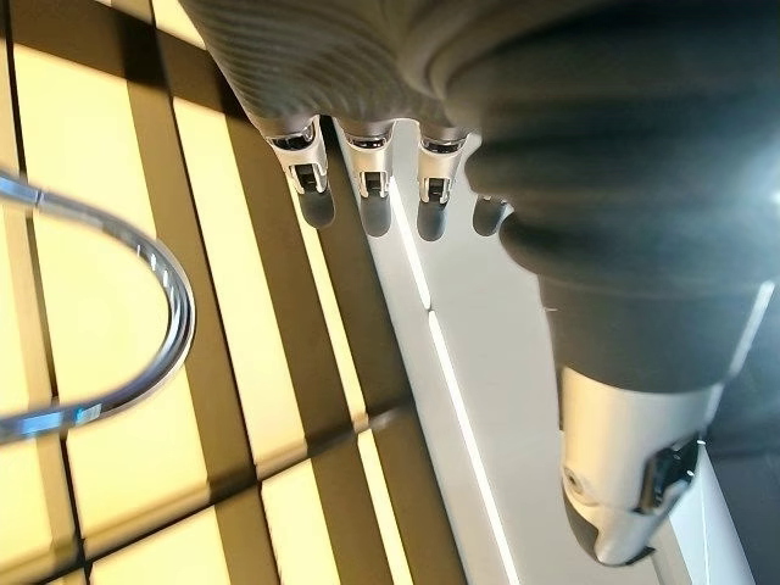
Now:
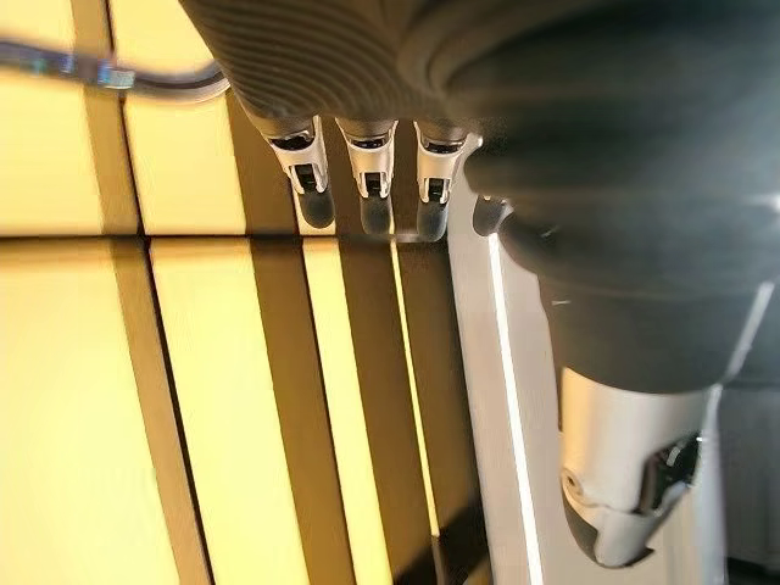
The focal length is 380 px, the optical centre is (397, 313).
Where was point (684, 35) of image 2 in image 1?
on the gripper
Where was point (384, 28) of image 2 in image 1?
on the gripper
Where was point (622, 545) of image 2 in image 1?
on the gripper
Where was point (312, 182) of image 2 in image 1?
on the gripper
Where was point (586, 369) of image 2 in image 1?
on the gripper
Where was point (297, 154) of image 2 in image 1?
on the gripper
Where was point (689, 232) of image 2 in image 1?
on the gripper
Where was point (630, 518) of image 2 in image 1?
on the gripper
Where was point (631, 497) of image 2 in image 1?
on the gripper
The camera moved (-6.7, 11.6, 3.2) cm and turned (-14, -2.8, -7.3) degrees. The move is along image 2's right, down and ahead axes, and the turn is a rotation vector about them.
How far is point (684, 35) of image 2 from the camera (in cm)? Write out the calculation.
In image 1: it moves with the camera, so can't triangulate
Depth by eye ~ 4.7 cm
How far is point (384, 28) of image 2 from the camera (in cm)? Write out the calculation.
In image 1: it moves with the camera, so can't triangulate
Depth by eye ~ 6.1 cm
